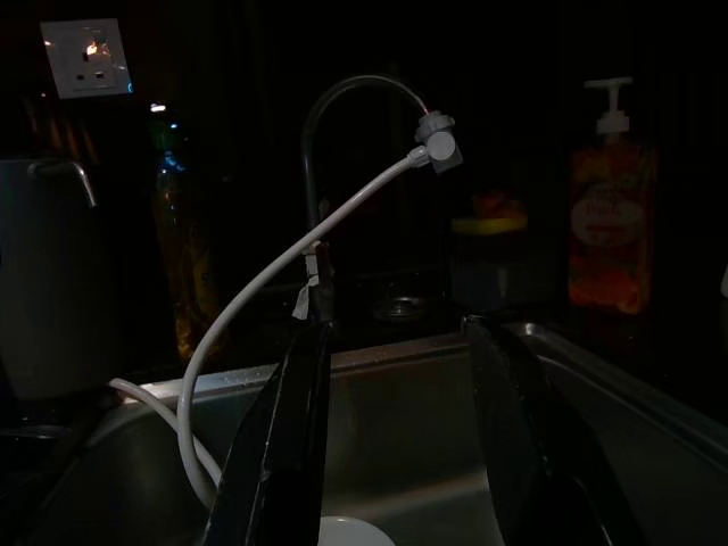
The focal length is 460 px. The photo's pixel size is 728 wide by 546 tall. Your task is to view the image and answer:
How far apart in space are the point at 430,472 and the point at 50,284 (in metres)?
0.454

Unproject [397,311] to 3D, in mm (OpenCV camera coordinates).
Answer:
(43, 61, 590)

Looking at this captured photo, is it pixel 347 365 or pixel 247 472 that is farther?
pixel 347 365

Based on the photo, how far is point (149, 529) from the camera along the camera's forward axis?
1.484 feet

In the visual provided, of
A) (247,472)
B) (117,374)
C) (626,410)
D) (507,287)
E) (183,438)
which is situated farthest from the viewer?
(507,287)

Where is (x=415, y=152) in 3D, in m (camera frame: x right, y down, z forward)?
(0.050, -0.107, 0.444)

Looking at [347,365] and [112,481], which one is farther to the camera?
[347,365]

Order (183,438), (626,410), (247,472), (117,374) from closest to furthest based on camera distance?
1. (247,472)
2. (183,438)
3. (626,410)
4. (117,374)

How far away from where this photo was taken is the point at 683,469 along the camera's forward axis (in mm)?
353

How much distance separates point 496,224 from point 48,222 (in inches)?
18.82

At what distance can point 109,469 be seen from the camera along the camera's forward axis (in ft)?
1.386

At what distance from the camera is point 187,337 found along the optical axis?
523mm

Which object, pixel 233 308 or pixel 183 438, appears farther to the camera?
pixel 233 308

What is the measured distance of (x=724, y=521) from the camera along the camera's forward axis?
32.1cm

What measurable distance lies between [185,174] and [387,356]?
303 millimetres

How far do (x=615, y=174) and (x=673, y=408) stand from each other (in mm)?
257

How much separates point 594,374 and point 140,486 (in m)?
0.462

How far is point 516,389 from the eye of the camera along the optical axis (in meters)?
0.077

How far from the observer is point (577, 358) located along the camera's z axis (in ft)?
1.582

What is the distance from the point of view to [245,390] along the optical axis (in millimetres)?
499

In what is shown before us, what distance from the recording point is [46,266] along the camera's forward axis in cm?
42.8

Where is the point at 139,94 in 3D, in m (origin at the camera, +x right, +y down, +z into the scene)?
(-0.261, -0.196, 0.531)

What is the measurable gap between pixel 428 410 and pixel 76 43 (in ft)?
1.873
